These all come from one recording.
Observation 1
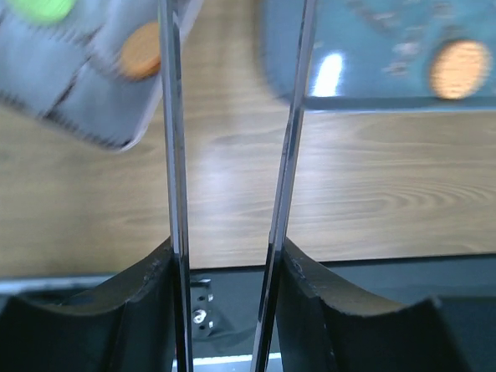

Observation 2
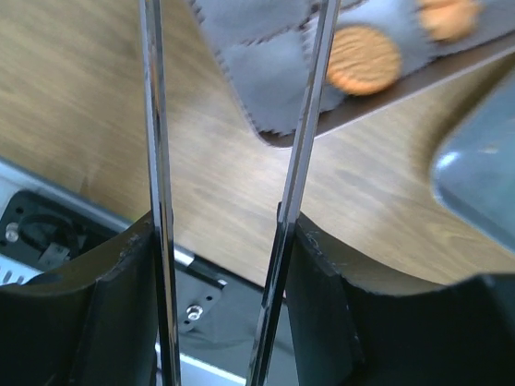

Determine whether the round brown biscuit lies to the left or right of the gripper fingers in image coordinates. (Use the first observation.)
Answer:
right
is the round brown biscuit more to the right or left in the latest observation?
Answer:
right
